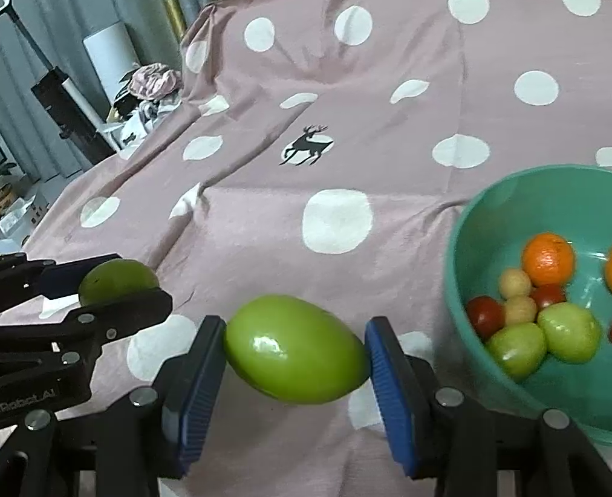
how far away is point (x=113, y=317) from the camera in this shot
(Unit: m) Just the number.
0.143
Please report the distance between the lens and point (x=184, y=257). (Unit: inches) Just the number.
14.6
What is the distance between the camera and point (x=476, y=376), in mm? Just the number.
166
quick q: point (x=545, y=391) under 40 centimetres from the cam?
yes
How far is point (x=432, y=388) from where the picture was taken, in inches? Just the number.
3.2
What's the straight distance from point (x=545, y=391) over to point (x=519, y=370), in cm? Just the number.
3.4
